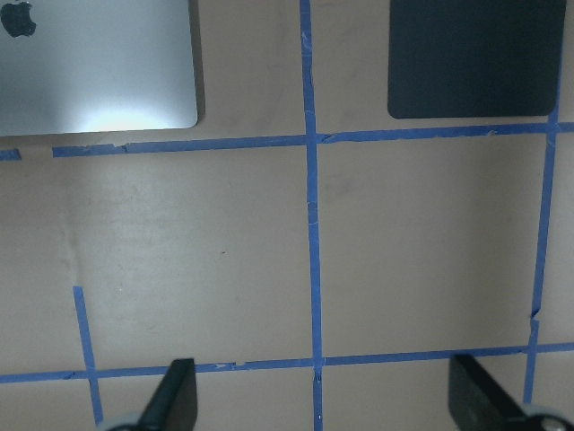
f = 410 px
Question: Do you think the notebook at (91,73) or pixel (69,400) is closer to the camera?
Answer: the notebook at (91,73)

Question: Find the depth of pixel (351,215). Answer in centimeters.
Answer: 42.5 centimeters

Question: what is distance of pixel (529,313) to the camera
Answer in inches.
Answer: 17.9 inches

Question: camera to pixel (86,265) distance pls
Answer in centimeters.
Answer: 42.8 centimeters

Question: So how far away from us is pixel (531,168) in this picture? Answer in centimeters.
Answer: 41.9 centimeters

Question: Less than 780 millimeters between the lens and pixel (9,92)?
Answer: yes

